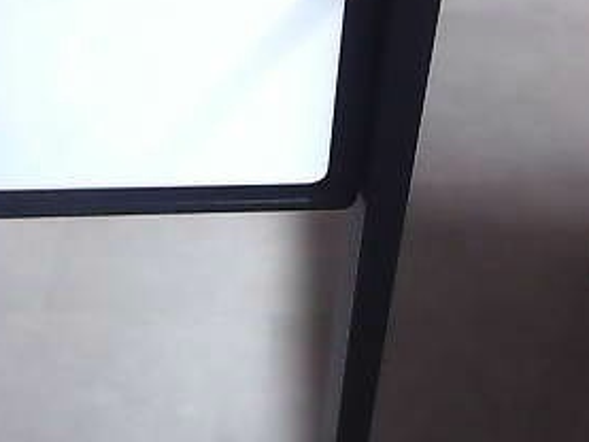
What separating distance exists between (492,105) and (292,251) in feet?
2.000

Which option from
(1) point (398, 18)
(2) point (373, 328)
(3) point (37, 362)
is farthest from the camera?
(3) point (37, 362)

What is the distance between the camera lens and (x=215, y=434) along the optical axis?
4.064 ft

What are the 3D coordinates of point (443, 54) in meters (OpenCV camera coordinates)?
(0.317, -0.356, 2.055)

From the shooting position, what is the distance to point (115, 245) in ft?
4.978

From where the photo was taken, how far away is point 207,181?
46.2 centimetres

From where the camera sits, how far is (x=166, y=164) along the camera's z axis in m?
0.452

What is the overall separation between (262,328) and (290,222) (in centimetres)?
25.1

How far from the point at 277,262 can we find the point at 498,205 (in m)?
0.418

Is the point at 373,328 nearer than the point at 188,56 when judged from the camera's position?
No

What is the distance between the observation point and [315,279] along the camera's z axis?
4.864 feet

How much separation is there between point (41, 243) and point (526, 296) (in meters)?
0.757

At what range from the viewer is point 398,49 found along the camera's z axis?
41.5cm

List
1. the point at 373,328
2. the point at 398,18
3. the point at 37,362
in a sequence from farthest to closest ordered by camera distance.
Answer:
1. the point at 37,362
2. the point at 373,328
3. the point at 398,18

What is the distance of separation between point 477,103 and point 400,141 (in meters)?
1.508

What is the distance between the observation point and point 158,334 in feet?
4.503

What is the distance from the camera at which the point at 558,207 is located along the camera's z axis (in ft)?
5.466

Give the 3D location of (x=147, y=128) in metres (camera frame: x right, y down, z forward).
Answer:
(-0.067, -0.042, 0.438)

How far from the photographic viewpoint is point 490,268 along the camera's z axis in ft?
5.028

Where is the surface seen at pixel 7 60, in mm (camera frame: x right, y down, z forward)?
(-121, -68, 407)

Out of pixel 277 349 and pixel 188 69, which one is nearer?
pixel 188 69

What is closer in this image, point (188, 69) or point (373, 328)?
point (188, 69)

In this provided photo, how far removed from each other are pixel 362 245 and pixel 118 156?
0.135m
